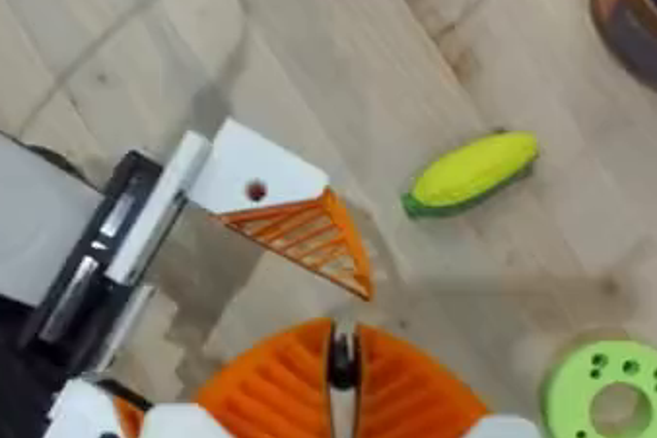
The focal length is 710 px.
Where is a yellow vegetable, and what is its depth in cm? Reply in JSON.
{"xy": [481, 166], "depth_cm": 44.1}
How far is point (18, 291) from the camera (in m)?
0.277
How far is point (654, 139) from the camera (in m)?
0.456
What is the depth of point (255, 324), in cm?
49.5
